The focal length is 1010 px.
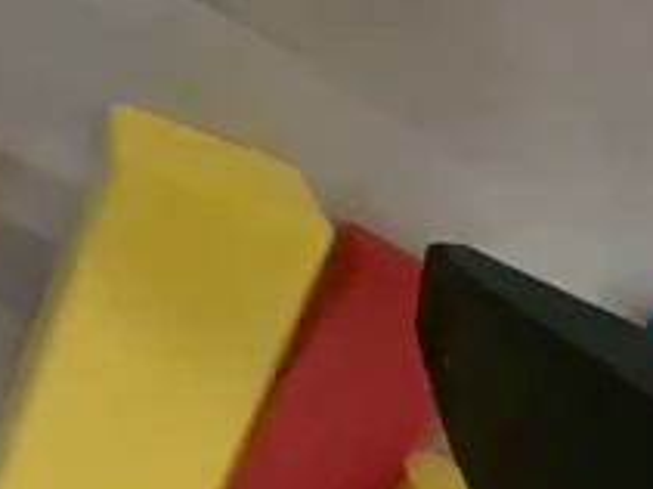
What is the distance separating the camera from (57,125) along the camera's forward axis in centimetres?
14.5

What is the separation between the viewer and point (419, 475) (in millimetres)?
162

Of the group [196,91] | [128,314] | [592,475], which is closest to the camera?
[592,475]

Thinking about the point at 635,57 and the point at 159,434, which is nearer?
the point at 159,434

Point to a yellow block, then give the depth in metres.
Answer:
(150, 351), 0.128 metres

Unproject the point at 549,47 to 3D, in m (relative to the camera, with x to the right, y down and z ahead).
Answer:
(0.032, -0.029, 0.157)

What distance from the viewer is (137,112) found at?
146mm

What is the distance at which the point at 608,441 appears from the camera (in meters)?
0.08

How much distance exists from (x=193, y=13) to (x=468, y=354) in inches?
2.65

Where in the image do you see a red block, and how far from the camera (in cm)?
[304, 459], 15.9 cm

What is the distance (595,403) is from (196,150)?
69 mm

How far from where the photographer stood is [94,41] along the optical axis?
142 millimetres

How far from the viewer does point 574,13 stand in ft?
0.51

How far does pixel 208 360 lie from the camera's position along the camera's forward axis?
0.427 feet

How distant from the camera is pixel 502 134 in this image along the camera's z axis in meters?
0.16

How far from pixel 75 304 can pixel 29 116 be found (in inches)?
1.40

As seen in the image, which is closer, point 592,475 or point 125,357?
point 592,475

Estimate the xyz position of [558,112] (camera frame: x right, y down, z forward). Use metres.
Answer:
(0.034, -0.020, 0.161)
